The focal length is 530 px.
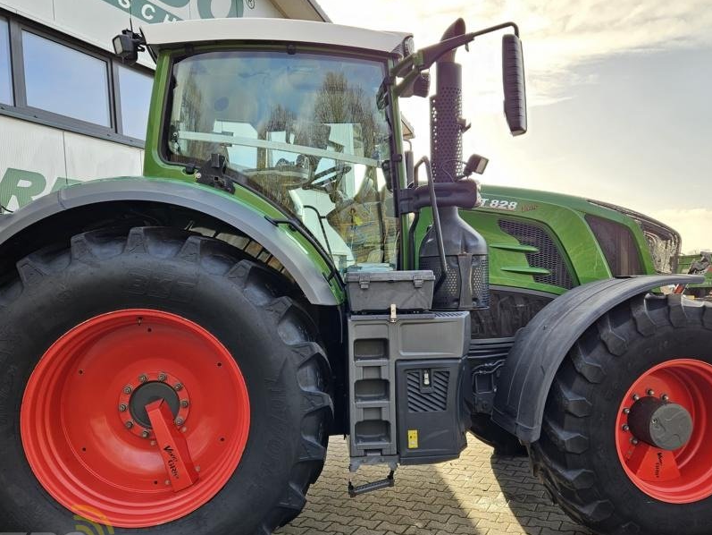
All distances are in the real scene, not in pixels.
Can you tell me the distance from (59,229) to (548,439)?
2.38 metres

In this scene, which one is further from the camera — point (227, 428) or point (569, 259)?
point (569, 259)

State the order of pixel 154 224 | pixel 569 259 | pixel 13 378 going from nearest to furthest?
pixel 13 378 → pixel 154 224 → pixel 569 259

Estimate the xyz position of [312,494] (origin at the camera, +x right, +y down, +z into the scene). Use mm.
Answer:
(-265, 1376, 3181)

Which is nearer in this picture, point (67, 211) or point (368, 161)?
point (67, 211)

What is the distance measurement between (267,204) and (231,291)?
23.7 inches

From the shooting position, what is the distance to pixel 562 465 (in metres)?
2.30

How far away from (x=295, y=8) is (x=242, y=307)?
8061 mm

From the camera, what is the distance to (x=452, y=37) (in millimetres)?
2725

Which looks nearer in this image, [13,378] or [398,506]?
[13,378]

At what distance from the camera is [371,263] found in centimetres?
280

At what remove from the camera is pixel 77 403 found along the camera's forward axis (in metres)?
2.32

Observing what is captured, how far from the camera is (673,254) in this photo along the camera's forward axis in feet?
11.2

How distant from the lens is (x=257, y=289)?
2230mm

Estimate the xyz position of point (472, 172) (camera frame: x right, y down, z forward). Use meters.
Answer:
(0.60, -0.49, 2.79)

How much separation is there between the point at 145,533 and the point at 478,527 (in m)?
1.57

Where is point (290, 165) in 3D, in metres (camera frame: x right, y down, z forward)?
(-0.32, -0.50, 2.70)

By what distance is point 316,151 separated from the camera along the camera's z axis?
2715 millimetres

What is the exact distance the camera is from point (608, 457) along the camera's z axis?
2.29 m

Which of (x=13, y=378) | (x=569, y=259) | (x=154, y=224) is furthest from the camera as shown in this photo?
(x=569, y=259)

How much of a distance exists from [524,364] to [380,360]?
706 mm

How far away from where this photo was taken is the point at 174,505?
7.20 ft

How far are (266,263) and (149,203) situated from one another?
23.1 inches
